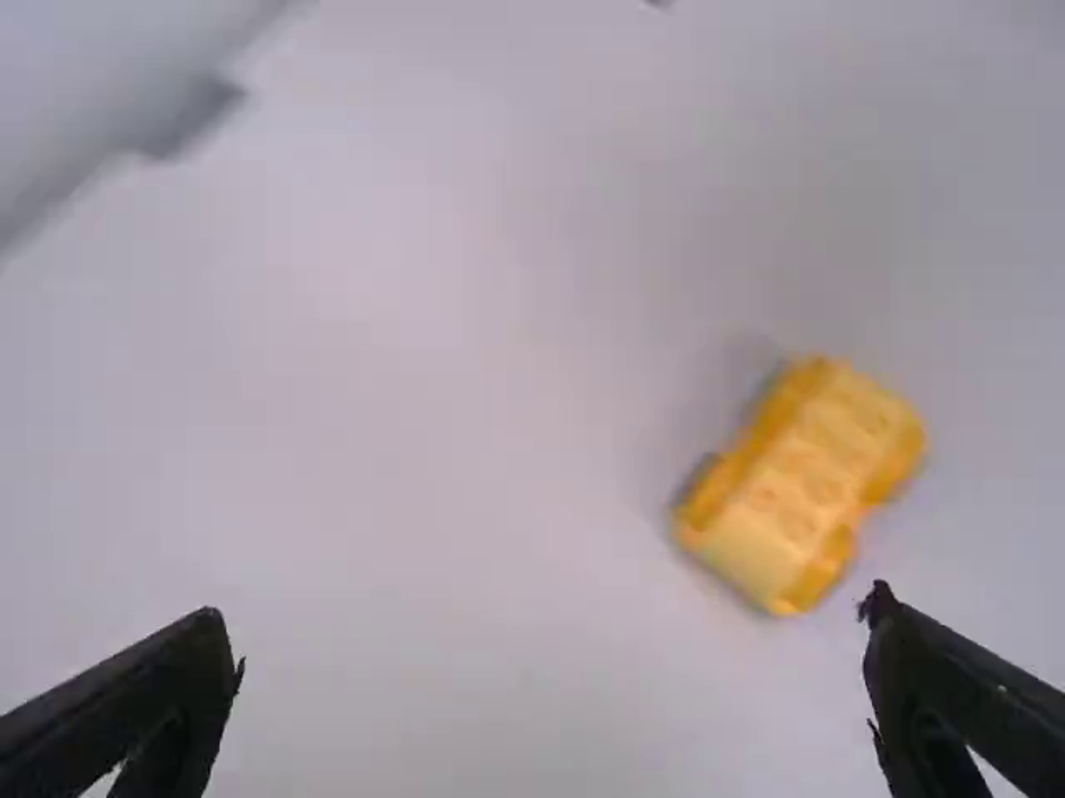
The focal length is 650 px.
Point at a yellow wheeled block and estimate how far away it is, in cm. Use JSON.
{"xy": [771, 516], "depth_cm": 22.1}
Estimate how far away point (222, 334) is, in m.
0.310
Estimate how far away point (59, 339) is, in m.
0.316
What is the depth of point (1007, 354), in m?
0.279
